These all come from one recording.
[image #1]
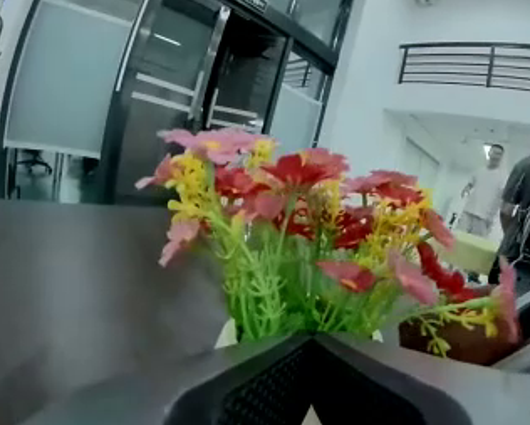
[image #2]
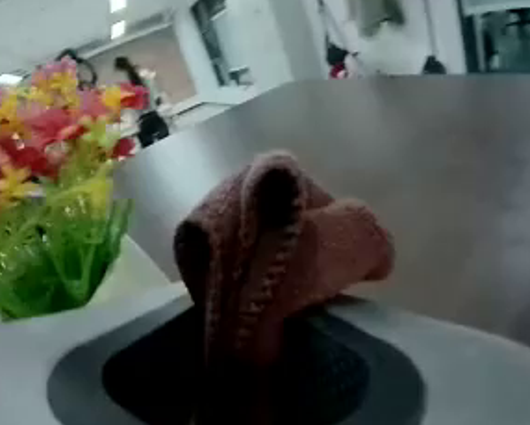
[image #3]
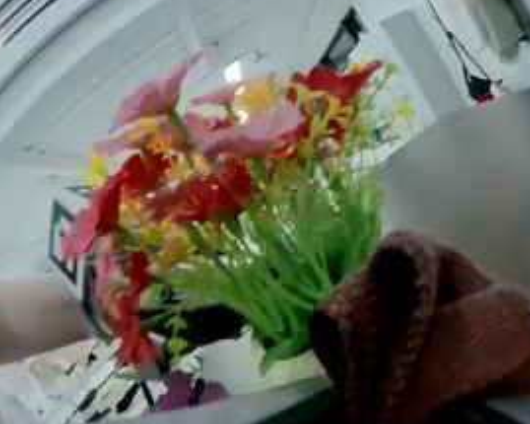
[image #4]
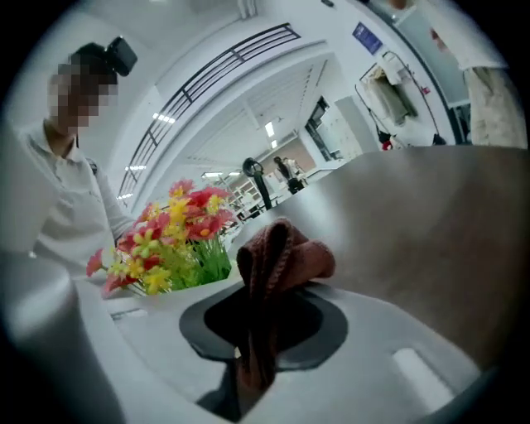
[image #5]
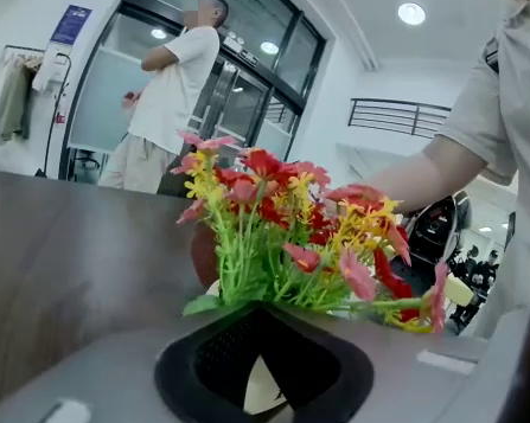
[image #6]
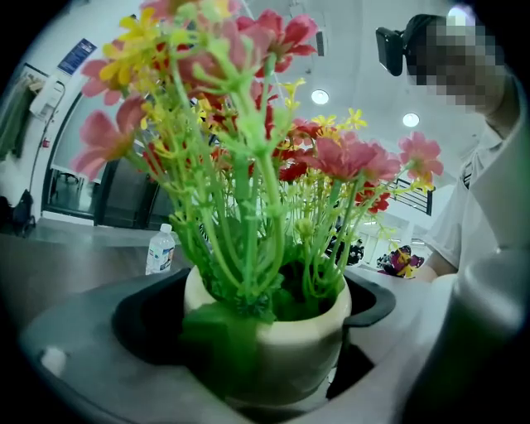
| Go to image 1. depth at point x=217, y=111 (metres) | 2.53 |
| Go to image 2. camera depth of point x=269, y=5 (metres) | 2.24 |
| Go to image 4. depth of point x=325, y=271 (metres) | 0.08 |
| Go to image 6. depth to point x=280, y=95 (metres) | 2.97 |
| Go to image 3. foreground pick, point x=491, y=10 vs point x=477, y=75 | point x=491, y=10 |
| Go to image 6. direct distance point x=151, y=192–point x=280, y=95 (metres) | 4.11 |
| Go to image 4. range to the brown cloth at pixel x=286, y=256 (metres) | 0.07 |
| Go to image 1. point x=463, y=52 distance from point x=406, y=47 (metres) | 0.99 |
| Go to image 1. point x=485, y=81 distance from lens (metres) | 2.53 |
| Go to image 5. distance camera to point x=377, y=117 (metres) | 3.33 |
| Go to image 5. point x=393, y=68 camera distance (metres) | 3.07 |
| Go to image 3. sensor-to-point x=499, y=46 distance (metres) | 1.30 |
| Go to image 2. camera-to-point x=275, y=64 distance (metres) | 2.76 |
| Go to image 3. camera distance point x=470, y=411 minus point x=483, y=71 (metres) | -1.81 |
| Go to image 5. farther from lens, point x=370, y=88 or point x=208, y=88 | point x=370, y=88 |
